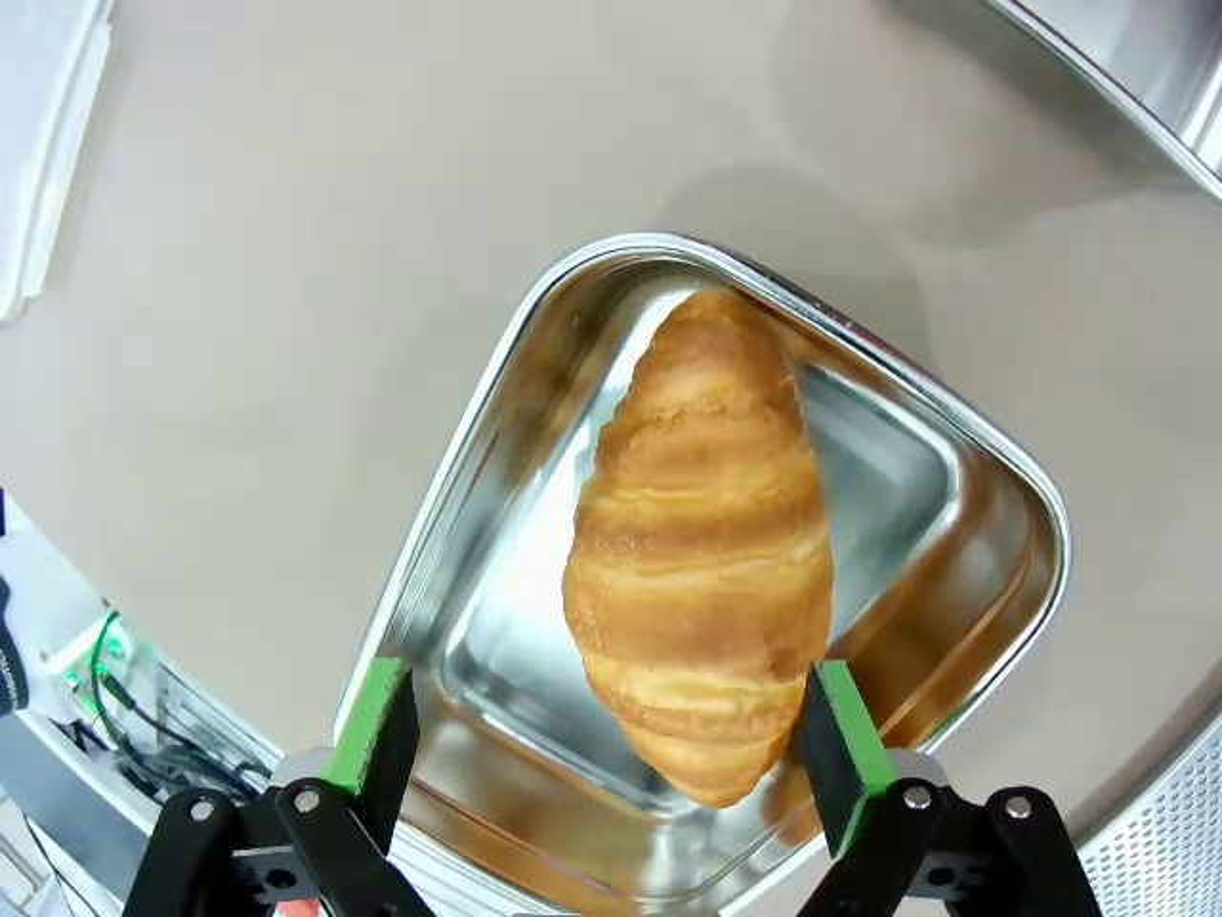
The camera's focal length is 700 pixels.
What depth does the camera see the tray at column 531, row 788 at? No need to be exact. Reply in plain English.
The camera sees the tray at column 531, row 788 at a depth of 24 centimeters.

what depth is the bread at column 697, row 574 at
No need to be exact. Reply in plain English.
The camera sees the bread at column 697, row 574 at a depth of 15 centimeters.

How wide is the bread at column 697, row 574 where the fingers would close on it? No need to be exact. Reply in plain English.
Side to side, the width of the bread at column 697, row 574 is about 6 centimeters.

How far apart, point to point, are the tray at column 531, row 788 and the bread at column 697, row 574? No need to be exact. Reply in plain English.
The direct distance between the tray at column 531, row 788 and the bread at column 697, row 574 works out to 14 centimeters.

